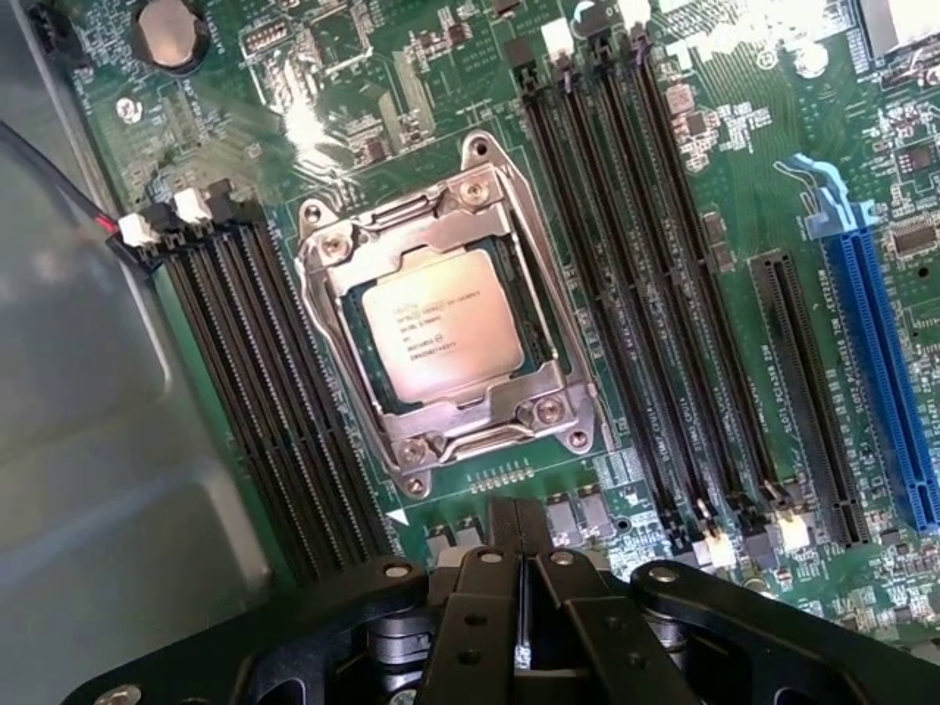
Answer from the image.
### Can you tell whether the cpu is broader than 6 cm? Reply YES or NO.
NO

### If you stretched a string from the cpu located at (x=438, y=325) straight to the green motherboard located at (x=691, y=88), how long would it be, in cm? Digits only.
10.0

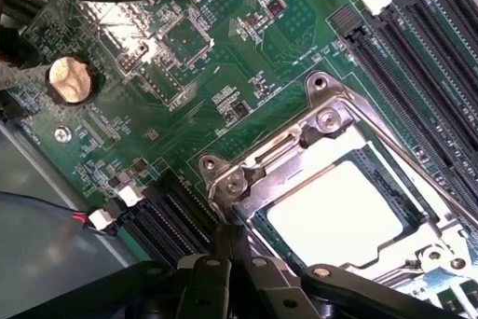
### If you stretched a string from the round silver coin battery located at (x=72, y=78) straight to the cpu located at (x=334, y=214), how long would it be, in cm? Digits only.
12.3

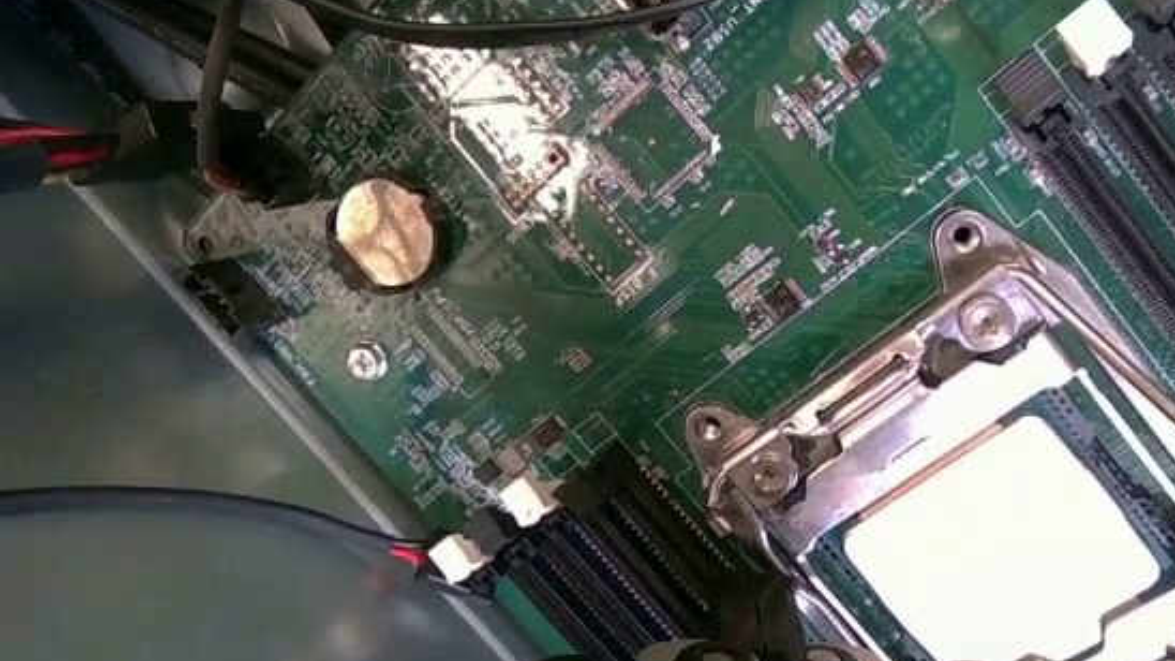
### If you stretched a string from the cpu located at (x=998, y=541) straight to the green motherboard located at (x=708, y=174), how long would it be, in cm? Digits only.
8.1

